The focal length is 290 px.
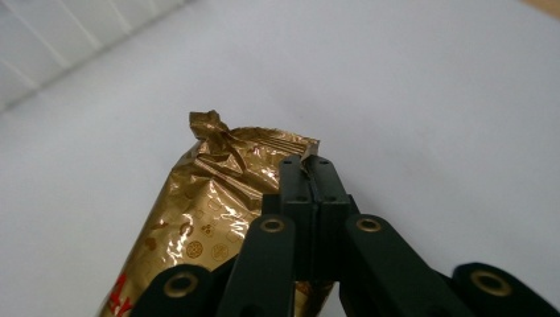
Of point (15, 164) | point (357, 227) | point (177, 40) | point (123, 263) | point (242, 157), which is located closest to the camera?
point (357, 227)

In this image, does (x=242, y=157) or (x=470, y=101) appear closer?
(x=242, y=157)

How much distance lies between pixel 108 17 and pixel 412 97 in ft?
0.712

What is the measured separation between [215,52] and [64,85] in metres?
0.112

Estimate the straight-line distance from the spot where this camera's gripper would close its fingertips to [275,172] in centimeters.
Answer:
1.5

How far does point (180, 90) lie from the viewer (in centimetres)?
20.2

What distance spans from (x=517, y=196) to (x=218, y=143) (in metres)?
0.171

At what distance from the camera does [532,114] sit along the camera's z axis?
0.187 meters

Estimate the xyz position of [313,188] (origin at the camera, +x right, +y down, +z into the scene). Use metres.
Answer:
(0.011, 0.009, 0.089)

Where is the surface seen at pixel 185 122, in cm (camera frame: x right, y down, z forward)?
(-6.3, -2.4, 19.1)

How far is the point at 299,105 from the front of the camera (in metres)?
0.194

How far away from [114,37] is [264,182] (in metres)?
0.179

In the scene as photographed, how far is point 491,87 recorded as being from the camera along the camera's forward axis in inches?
7.71

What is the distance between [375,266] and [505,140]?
0.177 meters

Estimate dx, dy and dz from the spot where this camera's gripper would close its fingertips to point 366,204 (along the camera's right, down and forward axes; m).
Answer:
(0.041, 0.020, 0.053)

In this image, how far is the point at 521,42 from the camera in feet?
0.695

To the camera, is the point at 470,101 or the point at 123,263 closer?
the point at 123,263

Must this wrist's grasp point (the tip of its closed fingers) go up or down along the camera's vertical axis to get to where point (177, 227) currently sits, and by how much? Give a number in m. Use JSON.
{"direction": "down", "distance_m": 0.020}

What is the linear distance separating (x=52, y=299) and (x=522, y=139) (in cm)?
28.6

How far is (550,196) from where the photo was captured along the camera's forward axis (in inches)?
6.46

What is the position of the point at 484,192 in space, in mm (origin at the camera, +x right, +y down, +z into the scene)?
(119, 20, 166)

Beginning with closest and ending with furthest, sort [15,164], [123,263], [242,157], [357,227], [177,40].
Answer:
[357,227] < [242,157] < [123,263] < [15,164] < [177,40]

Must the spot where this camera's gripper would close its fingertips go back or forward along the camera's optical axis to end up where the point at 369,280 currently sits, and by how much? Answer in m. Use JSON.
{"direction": "back", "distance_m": 0.055}

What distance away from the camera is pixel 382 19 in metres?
0.226

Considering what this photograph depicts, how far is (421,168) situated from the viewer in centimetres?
17.3

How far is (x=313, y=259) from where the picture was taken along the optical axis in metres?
0.080

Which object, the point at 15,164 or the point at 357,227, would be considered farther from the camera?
the point at 15,164
